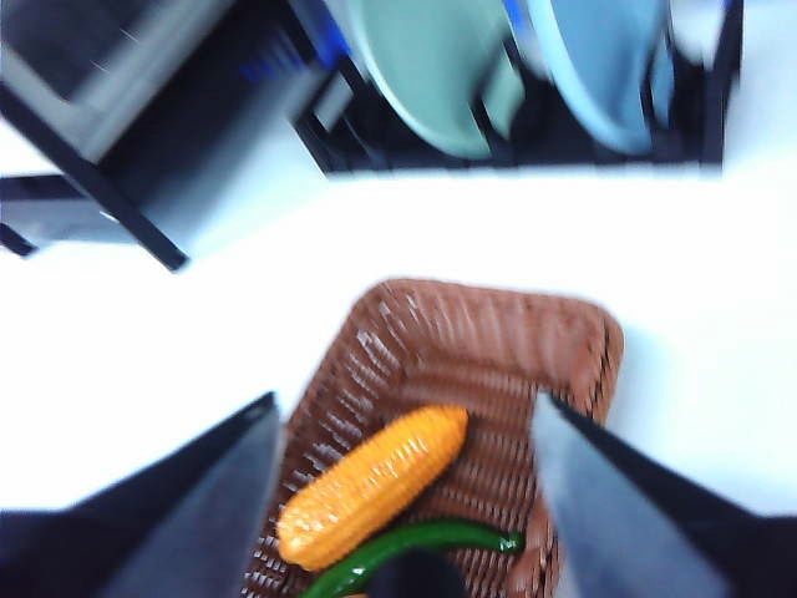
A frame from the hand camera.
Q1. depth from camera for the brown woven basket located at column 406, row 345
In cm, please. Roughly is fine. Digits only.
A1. 44

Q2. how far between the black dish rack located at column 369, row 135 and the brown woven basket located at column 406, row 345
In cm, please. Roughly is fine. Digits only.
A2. 28

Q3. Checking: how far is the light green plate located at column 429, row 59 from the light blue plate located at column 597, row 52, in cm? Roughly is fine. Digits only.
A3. 15

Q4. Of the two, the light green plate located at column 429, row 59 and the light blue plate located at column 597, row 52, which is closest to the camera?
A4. light blue plate

